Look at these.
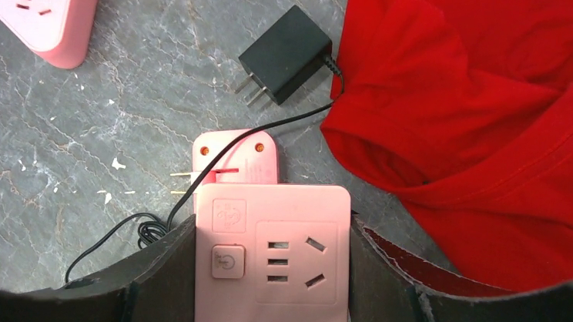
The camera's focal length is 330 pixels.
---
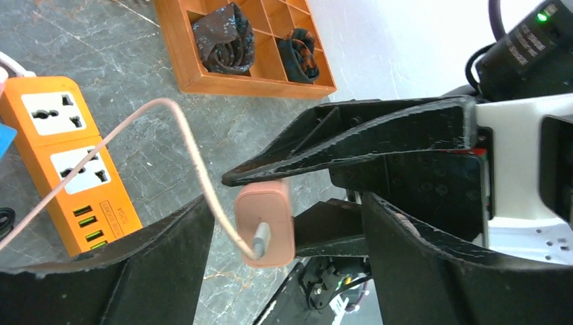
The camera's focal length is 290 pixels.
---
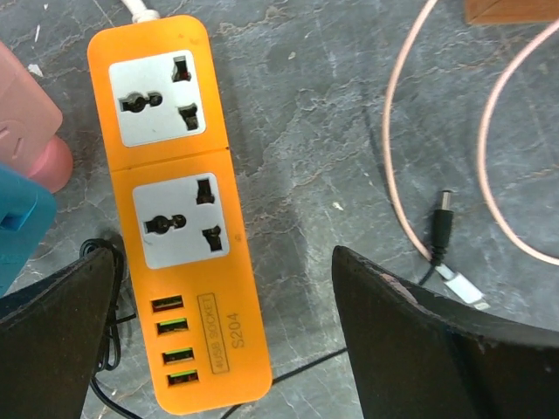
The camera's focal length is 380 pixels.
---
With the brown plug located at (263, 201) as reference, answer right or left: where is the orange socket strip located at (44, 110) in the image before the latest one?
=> left
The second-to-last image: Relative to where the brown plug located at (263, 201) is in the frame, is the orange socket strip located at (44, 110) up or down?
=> up
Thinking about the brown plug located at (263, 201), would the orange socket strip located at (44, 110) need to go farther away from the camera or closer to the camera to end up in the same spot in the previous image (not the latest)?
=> closer
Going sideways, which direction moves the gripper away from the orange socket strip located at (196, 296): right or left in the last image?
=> right
